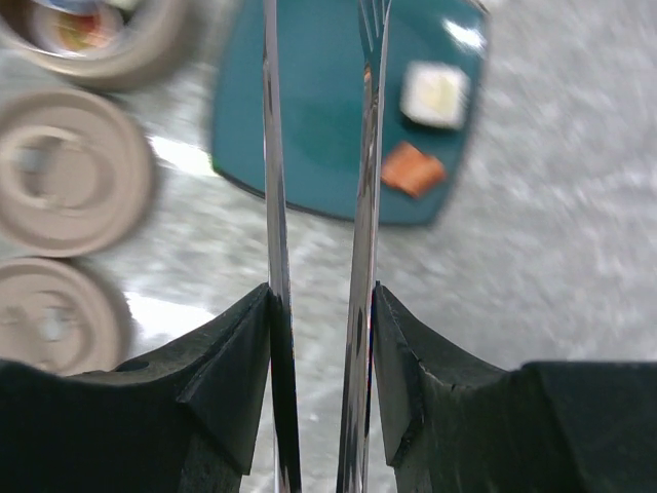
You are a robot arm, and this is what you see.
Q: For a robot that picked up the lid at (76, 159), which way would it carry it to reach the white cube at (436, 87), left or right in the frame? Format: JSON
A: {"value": "right"}
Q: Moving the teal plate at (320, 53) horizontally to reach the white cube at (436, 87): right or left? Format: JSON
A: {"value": "right"}
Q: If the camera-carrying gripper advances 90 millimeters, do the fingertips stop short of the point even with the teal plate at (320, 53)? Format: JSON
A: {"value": true}
